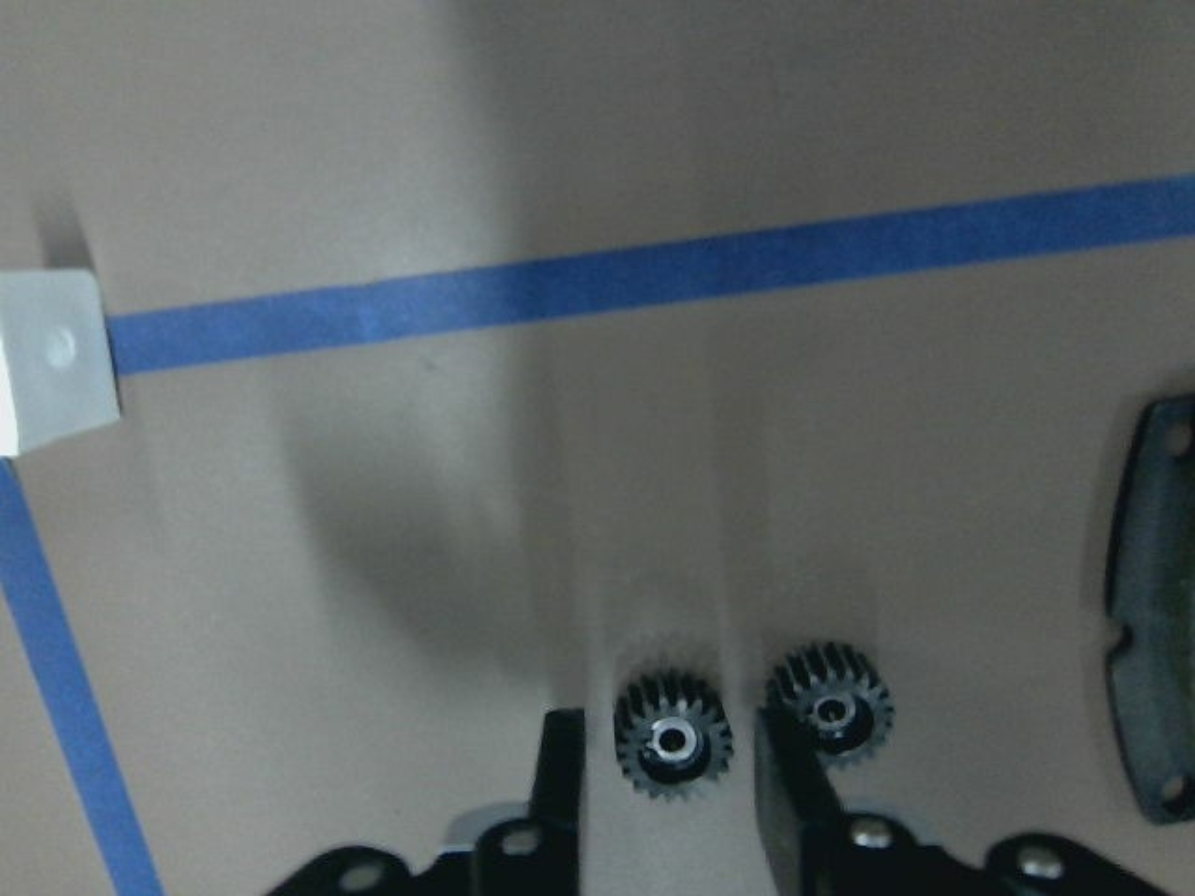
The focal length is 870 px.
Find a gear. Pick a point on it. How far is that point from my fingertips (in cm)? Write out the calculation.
Where the fingertips would meet: pixel (669, 761), depth ≈ 16.0 cm
Gear: pixel (674, 745), depth ≈ 16.5 cm
Ahead = object depth − fingertip depth = 16.5 − 16.0 = 0.5 cm
Right of the fingertips ≈ 0.1 cm
Down from the fingertips ≈ -0.2 cm
Straight-line distance = √(ahead² + right² + down²) = √(0.5² + 0.1² + (-0.2)²) = 0.5 cm
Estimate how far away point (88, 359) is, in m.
0.139
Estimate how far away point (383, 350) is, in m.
0.146
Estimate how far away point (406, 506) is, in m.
0.154
